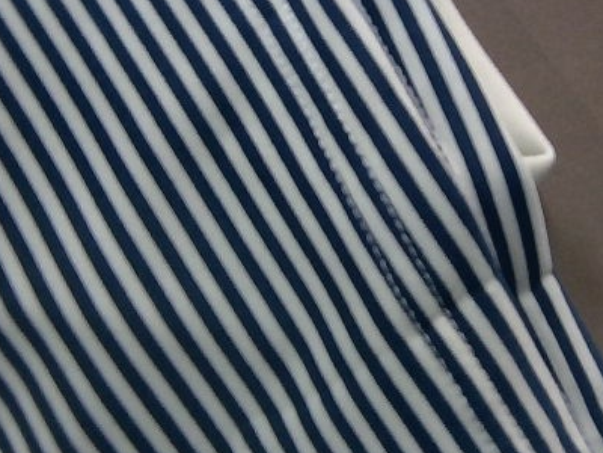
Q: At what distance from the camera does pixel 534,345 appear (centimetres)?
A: 14.5 centimetres
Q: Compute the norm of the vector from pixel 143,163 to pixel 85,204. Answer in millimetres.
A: 15 millimetres
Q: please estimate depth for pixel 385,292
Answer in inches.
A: 5.7 inches
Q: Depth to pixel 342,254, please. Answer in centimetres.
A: 14.7 centimetres
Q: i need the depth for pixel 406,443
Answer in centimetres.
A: 14.3 centimetres
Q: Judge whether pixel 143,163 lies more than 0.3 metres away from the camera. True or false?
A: false
